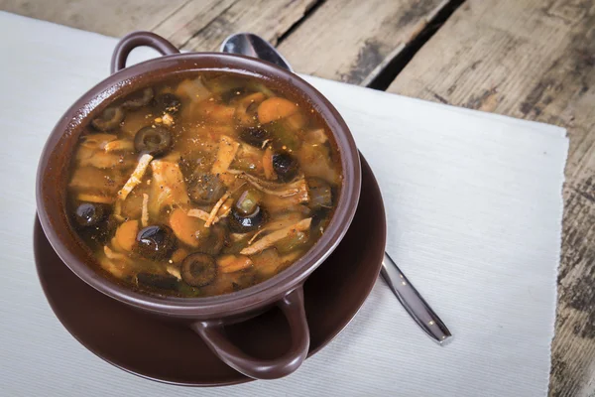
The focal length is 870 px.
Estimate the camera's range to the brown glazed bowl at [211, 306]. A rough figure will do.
373mm.
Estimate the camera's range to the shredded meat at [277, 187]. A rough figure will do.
418mm.
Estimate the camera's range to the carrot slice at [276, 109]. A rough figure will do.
438mm.
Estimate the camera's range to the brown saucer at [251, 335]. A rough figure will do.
415mm.
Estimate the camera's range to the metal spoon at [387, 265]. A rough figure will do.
453mm.
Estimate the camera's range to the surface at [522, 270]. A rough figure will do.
467mm.
